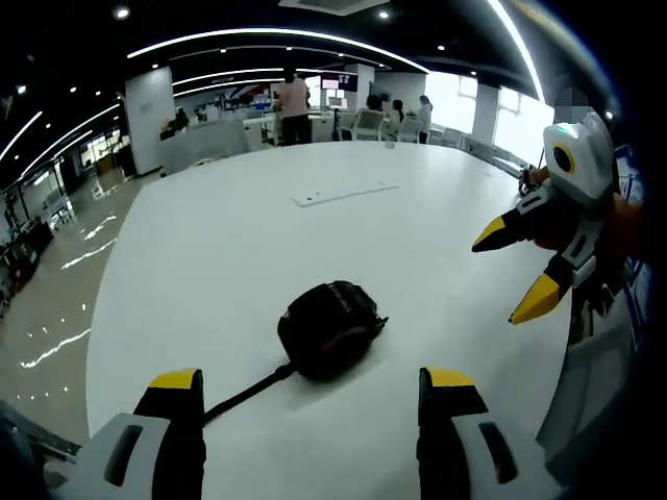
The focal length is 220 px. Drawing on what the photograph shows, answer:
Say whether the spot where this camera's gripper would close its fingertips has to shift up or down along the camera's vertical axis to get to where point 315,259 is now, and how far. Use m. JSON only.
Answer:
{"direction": "up", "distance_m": 0.065}

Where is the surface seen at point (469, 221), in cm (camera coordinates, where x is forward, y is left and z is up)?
(44.6, -36.6, 10.5)

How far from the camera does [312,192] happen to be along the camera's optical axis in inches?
19.85

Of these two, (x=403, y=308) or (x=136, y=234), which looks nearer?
(x=403, y=308)

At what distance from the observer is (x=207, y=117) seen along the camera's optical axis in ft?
13.35

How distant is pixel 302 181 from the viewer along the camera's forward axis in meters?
0.56

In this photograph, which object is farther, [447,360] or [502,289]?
[502,289]

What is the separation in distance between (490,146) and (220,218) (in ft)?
17.25

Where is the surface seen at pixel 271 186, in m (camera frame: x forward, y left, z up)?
(0.530, 0.125, 0.197)

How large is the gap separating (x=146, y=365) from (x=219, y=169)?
69.8 centimetres

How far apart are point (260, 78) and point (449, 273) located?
6.74m

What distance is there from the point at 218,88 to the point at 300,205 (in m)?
6.21

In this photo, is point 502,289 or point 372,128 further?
point 372,128

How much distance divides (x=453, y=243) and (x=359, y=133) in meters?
2.85

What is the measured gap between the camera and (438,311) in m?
0.25

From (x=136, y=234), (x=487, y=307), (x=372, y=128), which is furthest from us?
(x=372, y=128)

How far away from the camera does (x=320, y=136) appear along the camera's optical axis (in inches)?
121.55

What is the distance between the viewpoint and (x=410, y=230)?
1.282ft

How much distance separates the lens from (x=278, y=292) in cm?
27.4

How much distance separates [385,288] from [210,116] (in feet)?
19.66

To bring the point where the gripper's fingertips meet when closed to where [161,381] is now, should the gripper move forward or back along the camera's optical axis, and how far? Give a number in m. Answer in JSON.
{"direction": "back", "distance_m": 0.049}

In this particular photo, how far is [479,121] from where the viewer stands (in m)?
3.23

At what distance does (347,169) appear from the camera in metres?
0.65

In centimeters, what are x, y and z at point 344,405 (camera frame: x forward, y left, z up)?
(17.2, -2.2, -13.0)

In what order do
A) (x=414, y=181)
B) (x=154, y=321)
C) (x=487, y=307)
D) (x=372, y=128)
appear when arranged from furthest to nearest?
(x=372, y=128) → (x=414, y=181) → (x=487, y=307) → (x=154, y=321)

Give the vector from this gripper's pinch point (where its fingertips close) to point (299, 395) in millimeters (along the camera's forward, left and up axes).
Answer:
(65, 23, -64)

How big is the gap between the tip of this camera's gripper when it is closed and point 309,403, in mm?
92
